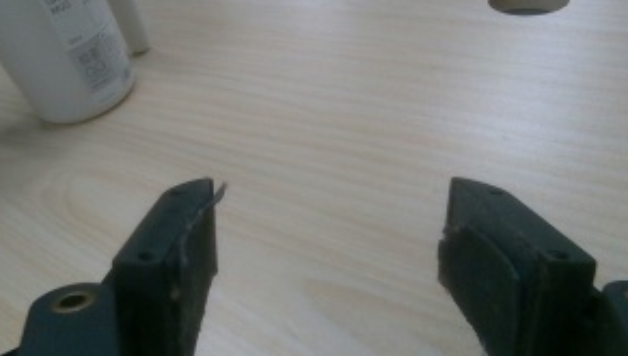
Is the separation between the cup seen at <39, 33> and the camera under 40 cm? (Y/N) Y
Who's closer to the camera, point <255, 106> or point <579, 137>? point <579, 137>
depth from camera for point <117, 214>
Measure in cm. approx. 22.8 cm
